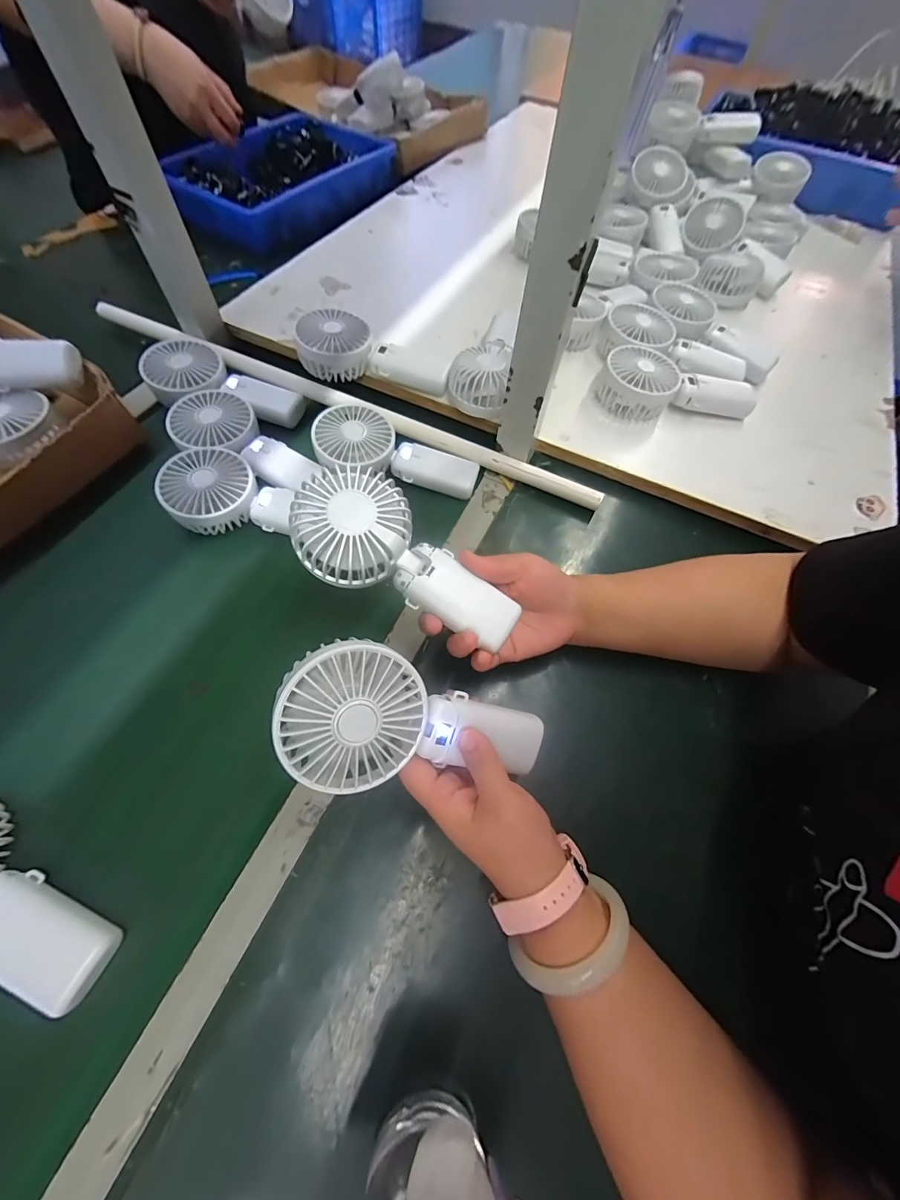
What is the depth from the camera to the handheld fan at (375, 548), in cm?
31.6
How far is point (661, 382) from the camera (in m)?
0.483
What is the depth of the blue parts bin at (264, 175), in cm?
74.3
